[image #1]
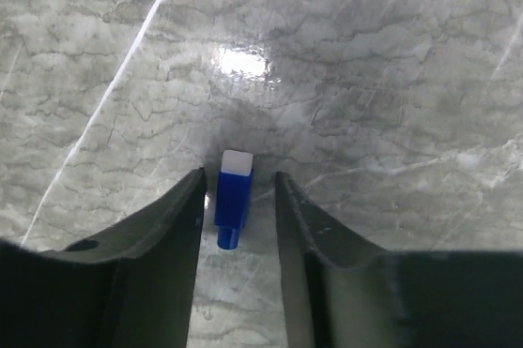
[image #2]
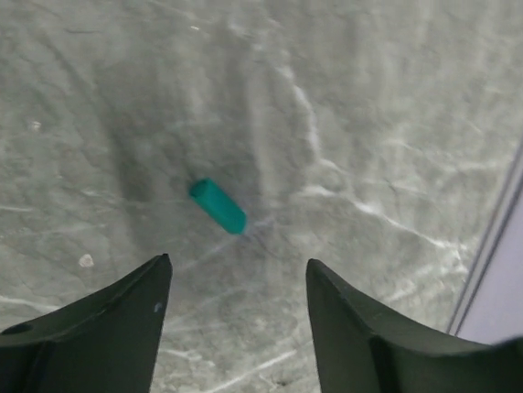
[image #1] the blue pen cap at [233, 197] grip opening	13 millimetres
